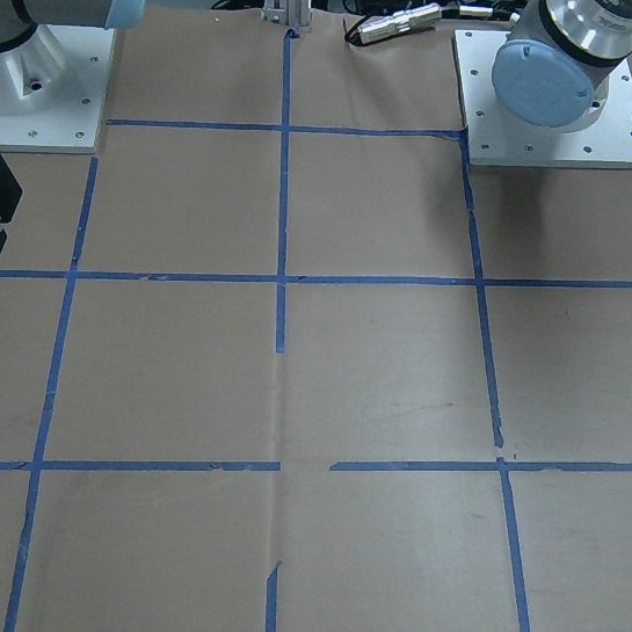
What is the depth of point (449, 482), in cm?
85.3
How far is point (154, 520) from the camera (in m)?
0.820
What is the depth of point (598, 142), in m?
1.094
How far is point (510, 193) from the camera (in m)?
1.050
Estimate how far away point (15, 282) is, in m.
0.949
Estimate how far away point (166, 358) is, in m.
0.910
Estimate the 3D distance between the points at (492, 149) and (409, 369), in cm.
35.8
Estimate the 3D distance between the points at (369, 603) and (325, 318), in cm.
32.8
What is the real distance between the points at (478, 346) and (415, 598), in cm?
29.9
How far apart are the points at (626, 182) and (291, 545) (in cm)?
65.5
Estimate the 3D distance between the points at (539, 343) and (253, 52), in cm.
59.0
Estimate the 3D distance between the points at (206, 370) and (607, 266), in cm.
50.5
